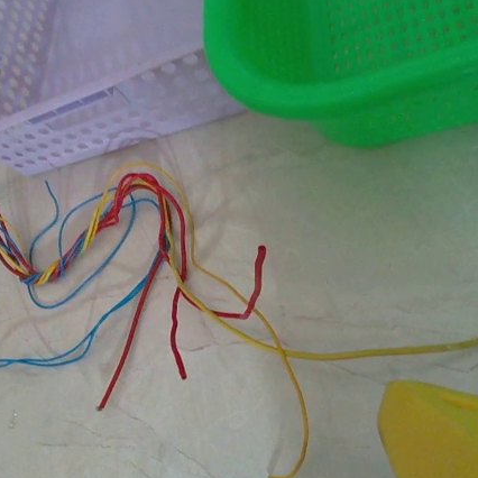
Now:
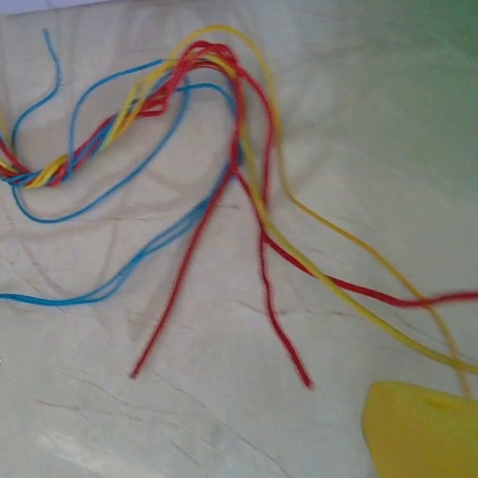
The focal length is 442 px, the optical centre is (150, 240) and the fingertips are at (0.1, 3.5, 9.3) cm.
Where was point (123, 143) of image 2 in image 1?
[96, 246]
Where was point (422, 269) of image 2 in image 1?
[289, 300]
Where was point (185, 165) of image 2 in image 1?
[136, 255]
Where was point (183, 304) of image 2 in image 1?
[136, 353]
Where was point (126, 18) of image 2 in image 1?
[99, 167]
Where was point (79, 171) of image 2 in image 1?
[68, 268]
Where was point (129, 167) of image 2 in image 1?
[101, 262]
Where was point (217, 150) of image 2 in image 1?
[154, 241]
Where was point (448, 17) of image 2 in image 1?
[285, 135]
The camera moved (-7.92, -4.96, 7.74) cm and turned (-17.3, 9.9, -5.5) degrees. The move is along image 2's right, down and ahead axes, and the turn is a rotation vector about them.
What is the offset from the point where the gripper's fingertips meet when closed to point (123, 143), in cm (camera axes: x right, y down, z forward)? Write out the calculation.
In image 1: (96, 246)
Lens distortion: small
Corrected for the turn = (96, 246) rotated by (17.3, -9.9, 5.5) degrees = (18, 97)
Parallax in x = 18 − 123 = -105 px
Pixels from centre = 18 − 150 = -132 px
Depth = (focal length × move right − pixels from centre × move ahead) ÷ parallax = (442 × (-7.92) − (-132) × 7.74) ÷ (-105) = (-3500.64 − (-1021.68)) ÷ (-105) = -2478.96 ÷ (-105) = 23.6 cm
Right of the camera = (x − centre x) × depth ÷ focal length = (123 − 150) × 23.6 ÷ 442 = -1.4 cm
Down from the camera = (y − centre y) × depth ÷ focal length = (143 − 240) × 23.6 ÷ 442 = -5.2 cm
From the fingertips = (right, down, depth) − fingertips = (-1.4, -5.2, 23.6) − (0.1, 3.5, 9.3) = (-1.5, -8.7, 14.3) cm
Is that point where the fingertips would close? no
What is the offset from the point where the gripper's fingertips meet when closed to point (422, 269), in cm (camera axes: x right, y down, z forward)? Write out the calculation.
In image 1: (289, 300)
Lens distortion: small
Corrected for the turn = (289, 300) rotated by (17.3, -9.9, 5.5) degrees = (209, 175)
Parallax in x = 209 − 422 = -213 px
Pixels from centre = 209 − 150 = 59 px
Depth = (focal length × move right − pixels from centre × move ahead) ÷ parallax = (442 × (-7.92) − 59 × 7.74) ÷ (-213) = (-3500.64 − 456.66) ÷ (-213) = -3957.3 ÷ (-213) = 18.6 cm
Right of the camera ≈ 11.6 cm
Down from the camera ≈ 1.2 cm
From the fingertips = (right, down, depth) − fingertips = (11.6, 1.2, 18.6) − (0.1, 3.5, 9.3) = (11.5, -2.3, 9.3) cm
Is that point where the fingertips would close? no
